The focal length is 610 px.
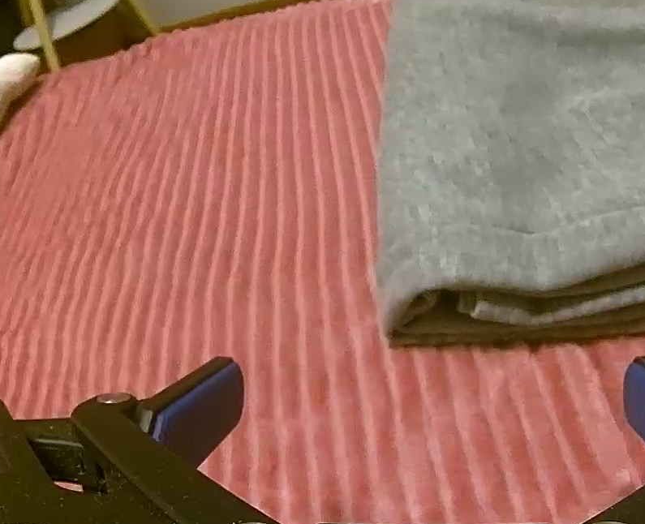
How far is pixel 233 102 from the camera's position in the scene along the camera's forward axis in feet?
1.582

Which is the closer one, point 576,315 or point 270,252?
point 576,315

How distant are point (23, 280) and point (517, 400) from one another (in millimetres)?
332

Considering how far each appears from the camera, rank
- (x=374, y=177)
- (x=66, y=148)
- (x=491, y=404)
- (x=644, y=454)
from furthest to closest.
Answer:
(x=66, y=148), (x=374, y=177), (x=491, y=404), (x=644, y=454)

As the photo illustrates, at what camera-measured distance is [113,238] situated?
0.393m

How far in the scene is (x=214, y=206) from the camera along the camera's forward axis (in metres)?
0.388

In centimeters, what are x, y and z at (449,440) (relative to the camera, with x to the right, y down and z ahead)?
(4.8, 7.1, 23.1)

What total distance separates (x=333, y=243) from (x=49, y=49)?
5.658 ft

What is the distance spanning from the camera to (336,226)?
0.341m

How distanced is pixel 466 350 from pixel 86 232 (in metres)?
0.280

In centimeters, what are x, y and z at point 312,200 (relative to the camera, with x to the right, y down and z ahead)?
(-0.6, -3.6, 36.3)

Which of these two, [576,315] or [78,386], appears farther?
[78,386]

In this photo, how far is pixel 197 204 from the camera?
39.5cm

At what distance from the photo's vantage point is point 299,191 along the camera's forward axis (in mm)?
374

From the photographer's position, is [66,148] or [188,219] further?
[66,148]

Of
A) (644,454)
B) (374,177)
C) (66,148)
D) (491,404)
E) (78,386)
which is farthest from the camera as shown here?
(66,148)

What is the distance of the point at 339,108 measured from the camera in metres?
0.426

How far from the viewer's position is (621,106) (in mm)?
286

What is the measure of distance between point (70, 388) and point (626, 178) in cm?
30.6

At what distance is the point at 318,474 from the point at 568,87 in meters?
0.244

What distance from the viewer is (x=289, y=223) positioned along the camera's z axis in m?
0.354

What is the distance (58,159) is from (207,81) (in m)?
0.152

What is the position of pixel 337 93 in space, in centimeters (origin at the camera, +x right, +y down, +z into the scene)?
(0.9, -12.4, 44.2)
